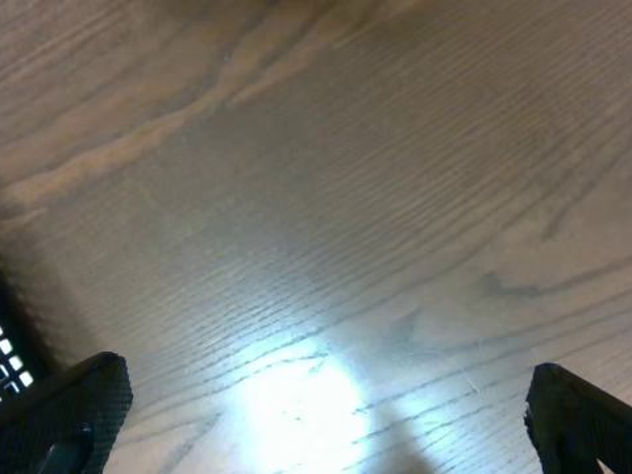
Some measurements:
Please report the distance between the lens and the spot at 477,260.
The estimated depth of the spot at 477,260 from the camera is 293 mm.
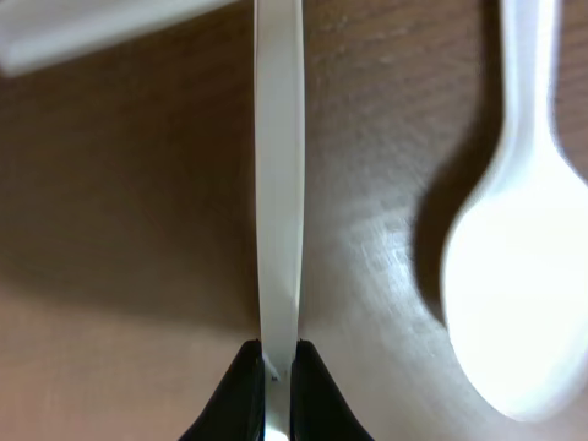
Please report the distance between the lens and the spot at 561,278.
The estimated depth of the spot at 561,278 from the camera is 102 mm.
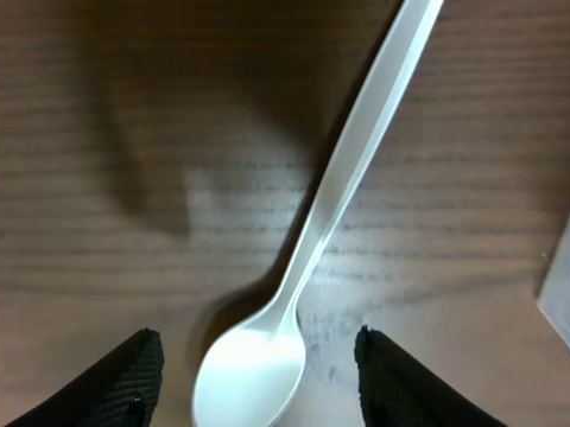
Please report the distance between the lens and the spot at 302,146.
The estimated depth of the spot at 302,146 from the camera is 107 mm.
